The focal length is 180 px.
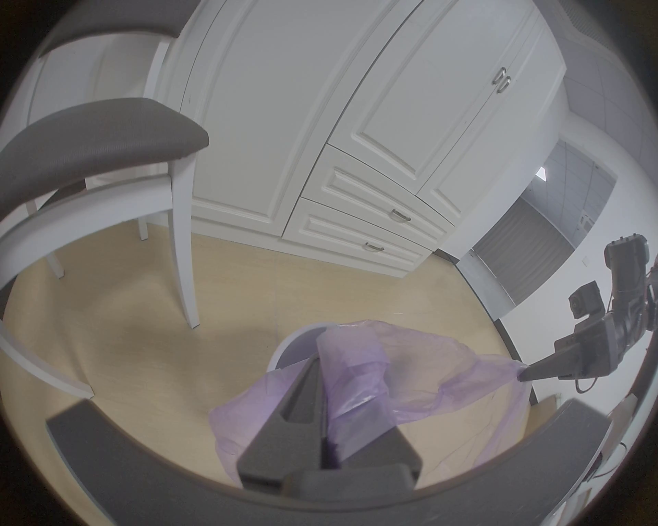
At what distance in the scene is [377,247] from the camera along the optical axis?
787 mm

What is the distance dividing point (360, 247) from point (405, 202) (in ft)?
0.866

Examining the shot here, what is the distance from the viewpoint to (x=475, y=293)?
6.164 feet

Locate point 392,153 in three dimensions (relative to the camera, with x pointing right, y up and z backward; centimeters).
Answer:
(20.2, 34.8, -48.7)

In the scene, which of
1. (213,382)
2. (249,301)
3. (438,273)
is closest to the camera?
(213,382)

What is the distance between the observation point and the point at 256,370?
0.383m

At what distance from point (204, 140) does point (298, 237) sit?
0.532 meters

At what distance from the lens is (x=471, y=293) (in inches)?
68.94

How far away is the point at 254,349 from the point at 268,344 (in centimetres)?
4.1

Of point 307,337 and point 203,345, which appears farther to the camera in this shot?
point 203,345

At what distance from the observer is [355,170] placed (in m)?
0.505

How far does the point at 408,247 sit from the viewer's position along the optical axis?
840mm

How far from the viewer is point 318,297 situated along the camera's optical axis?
0.653 m

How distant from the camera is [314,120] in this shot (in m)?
0.380

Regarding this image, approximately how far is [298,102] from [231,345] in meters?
0.632

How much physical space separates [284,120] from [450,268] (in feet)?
7.426

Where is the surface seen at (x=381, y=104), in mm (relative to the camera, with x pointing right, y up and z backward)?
(144, 435, -369)

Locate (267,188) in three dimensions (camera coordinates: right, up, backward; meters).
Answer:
(-0.184, 0.230, -0.499)

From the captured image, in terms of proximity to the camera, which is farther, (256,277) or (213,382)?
(256,277)

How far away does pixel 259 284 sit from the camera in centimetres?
56.6

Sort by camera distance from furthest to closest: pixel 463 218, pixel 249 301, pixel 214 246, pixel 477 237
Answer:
pixel 477 237, pixel 463 218, pixel 214 246, pixel 249 301

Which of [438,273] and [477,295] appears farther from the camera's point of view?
[477,295]

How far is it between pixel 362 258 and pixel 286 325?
1.563ft
